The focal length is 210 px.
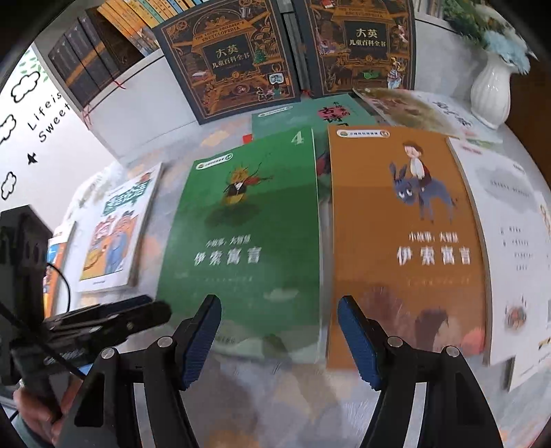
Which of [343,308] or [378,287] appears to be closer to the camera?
[343,308]

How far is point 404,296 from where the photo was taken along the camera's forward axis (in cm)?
12.5

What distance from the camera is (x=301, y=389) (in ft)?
0.427

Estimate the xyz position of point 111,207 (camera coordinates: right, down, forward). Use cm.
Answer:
(-29.8, -6.4, 29.1)

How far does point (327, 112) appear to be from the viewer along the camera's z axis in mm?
251

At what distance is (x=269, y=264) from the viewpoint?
162 mm

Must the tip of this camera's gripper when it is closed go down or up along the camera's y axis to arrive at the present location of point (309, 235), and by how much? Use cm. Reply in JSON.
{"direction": "up", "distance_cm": 4.2}

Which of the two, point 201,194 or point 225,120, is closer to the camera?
point 201,194

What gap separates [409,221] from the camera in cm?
14.1

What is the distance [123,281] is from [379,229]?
267 millimetres

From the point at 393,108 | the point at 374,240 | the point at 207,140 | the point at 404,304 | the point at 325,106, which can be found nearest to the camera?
the point at 404,304

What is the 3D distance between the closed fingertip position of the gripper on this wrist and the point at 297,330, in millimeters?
26

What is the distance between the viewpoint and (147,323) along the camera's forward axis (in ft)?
0.409

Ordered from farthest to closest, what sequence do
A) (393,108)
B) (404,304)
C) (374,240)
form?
1. (393,108)
2. (374,240)
3. (404,304)

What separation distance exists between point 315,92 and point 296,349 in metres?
0.358

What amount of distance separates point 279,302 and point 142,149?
18.55 inches

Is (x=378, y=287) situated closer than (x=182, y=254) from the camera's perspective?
Yes

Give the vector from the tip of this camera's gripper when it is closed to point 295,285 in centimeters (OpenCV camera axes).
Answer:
(1.1, -0.7, 1.9)

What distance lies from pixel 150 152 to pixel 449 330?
1.737 feet

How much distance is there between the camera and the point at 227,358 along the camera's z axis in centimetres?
15.2

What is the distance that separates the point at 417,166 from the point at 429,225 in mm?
61

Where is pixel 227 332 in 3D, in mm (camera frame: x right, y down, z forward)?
(-39, 69, 151)

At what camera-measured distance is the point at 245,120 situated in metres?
0.312

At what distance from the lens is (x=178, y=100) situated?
31.5 cm

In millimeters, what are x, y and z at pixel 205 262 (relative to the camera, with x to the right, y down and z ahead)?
(-65, 18, 184)

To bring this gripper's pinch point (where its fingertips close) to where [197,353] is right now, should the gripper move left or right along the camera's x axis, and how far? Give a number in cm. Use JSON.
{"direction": "left", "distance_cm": 3.4}

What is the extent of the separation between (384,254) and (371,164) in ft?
0.276
